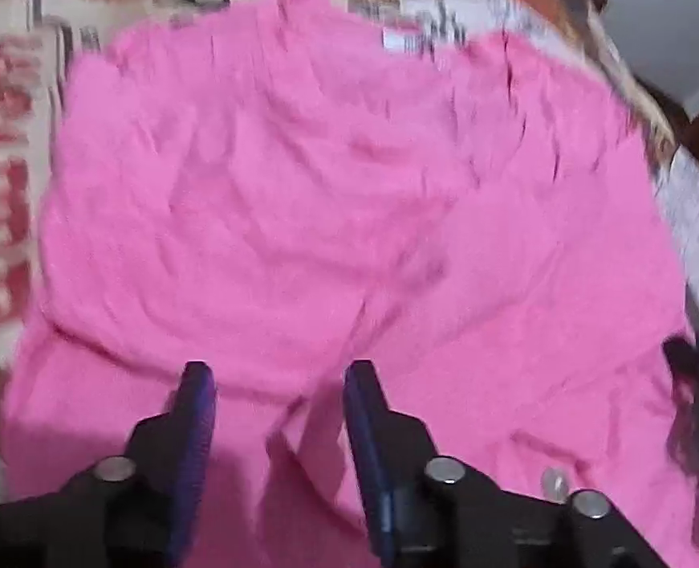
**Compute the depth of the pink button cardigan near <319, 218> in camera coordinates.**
7.0 in

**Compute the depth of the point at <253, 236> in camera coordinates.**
6.6 in

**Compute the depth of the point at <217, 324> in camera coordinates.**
5.9 in

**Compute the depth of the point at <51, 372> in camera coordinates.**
5.0 in

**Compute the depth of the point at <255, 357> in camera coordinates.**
5.9 in

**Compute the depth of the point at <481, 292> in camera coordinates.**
7.5 in

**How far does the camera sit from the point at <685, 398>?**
9.7 in

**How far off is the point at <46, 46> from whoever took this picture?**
9.7 in

